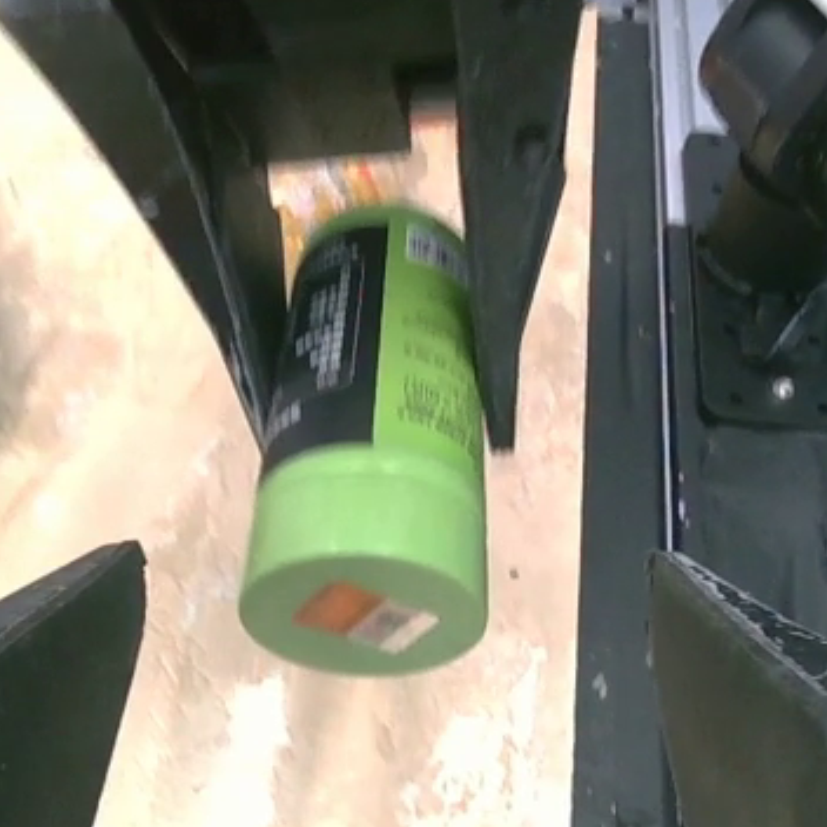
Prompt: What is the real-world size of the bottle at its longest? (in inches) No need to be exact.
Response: 4

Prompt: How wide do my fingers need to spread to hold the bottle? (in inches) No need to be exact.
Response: 2

